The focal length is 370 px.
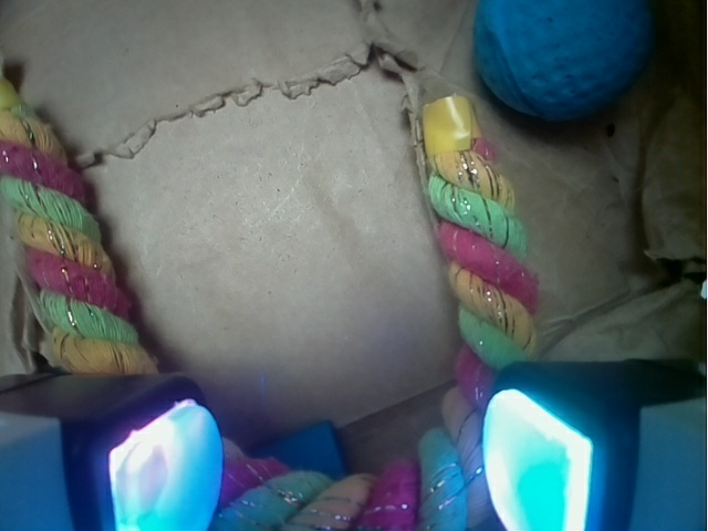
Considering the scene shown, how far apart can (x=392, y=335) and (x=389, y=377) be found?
11mm

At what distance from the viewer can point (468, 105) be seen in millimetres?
80

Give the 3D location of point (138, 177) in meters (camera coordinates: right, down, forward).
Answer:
(-0.052, -0.025, 0.094)

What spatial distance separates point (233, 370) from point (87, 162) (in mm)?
68

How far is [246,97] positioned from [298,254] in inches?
1.72

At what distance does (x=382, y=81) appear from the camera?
95 mm

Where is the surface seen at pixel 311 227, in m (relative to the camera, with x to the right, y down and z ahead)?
(-0.006, -0.011, 0.095)

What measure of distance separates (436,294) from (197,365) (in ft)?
0.213

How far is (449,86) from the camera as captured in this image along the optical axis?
0.095 metres

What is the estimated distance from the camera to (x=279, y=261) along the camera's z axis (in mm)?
94

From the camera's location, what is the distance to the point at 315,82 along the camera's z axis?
9.5 centimetres

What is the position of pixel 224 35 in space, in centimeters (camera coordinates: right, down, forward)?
(-3.0, -6.4, 9.5)

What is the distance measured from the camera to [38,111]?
9.5 cm

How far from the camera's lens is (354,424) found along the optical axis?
9.5cm

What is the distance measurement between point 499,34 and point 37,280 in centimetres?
12.1

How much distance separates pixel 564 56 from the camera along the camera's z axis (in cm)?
7.4

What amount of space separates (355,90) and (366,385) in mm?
78

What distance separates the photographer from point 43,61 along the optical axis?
9.6cm
